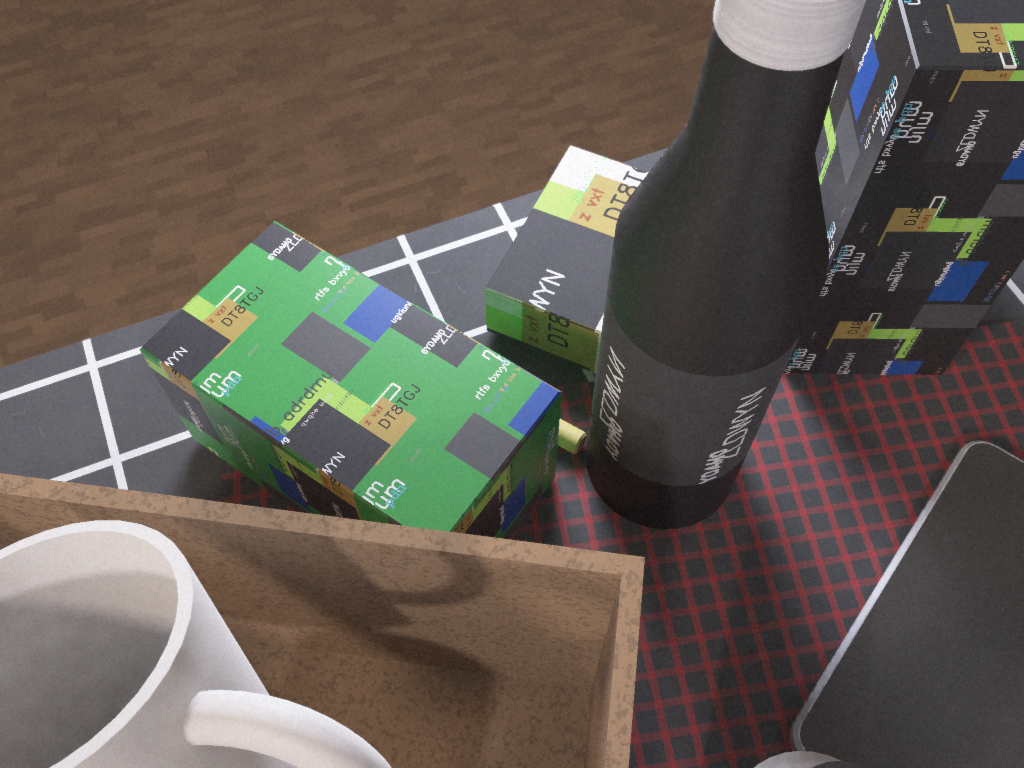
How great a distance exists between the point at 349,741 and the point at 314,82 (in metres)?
1.768

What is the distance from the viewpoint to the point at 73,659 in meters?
0.238

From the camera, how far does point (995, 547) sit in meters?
0.373

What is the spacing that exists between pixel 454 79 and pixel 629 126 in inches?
13.02

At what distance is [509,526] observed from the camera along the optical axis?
37.4 cm

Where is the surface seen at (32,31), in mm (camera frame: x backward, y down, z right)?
(-1883, -661, -900)

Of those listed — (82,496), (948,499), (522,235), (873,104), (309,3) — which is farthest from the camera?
(309,3)

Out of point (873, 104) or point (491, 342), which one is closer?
point (873, 104)

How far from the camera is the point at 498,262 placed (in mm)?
455

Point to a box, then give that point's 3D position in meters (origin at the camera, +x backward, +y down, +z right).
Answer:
(355, 396), at (-0.337, 0.004, -0.053)

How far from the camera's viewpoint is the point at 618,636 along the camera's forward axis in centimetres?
24.4

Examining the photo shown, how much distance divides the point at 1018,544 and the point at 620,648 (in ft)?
0.685

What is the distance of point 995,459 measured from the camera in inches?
15.41

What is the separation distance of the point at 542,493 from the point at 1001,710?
17.7 centimetres

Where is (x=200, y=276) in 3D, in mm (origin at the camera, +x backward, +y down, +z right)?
(-1593, -171, -494)

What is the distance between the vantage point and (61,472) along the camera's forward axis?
0.403 m

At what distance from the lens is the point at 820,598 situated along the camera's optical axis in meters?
0.372

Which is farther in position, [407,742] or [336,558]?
[407,742]
